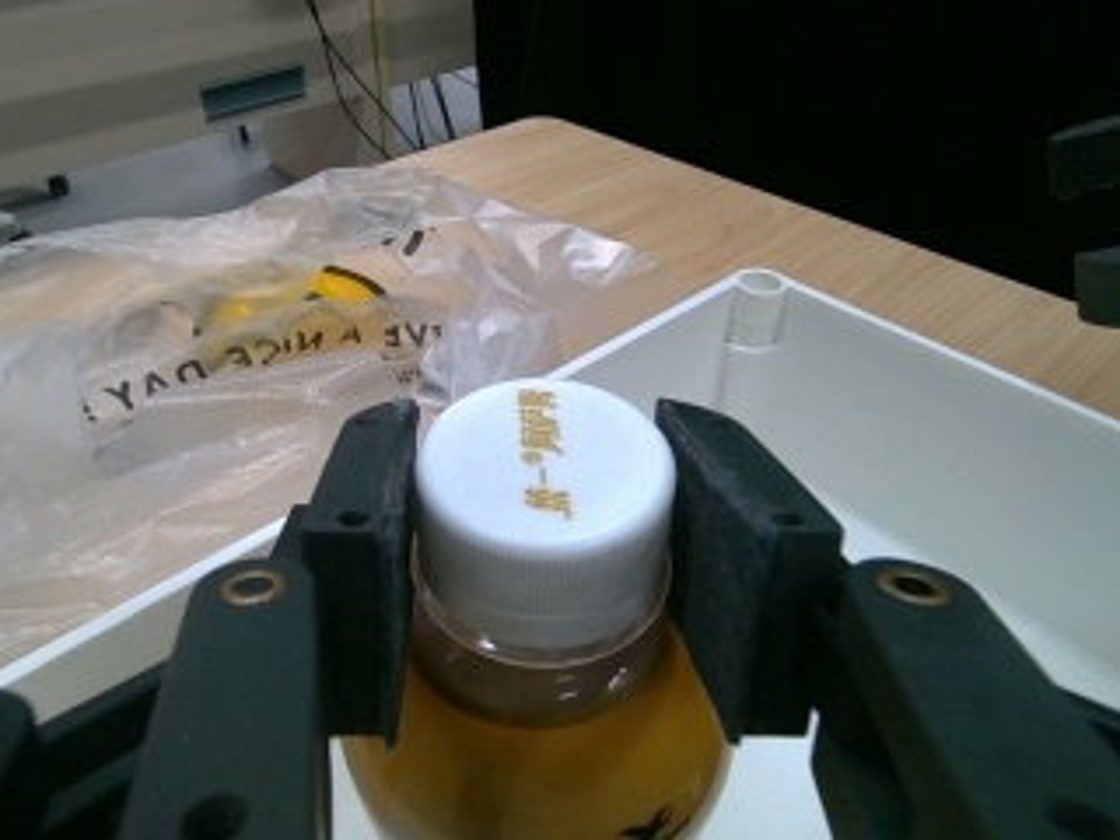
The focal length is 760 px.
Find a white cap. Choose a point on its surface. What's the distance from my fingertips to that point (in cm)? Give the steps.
Where the fingertips would meet: pixel (520, 470), depth: about 11.4 cm
White cap: pixel (544, 470), depth: about 8.7 cm
Ahead = object depth - fingertip depth = 8.7 - 11.4 = -2.7 cm
Right of the fingertips: about 0.0 cm
Down from the fingertips: about -0.2 cm
Total distance = sqrt(ahead^2 + right^2 + down^2) = sqrt((-2.7)^2 + 0.0^2 + (-0.2)^2) = 2.7 cm
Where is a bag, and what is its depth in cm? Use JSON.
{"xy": [54, 407], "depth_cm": 28.2}
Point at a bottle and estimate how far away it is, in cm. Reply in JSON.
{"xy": [561, 733], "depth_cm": 8.5}
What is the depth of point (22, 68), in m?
1.212
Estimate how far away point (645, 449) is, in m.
0.090
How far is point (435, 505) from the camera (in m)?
0.084
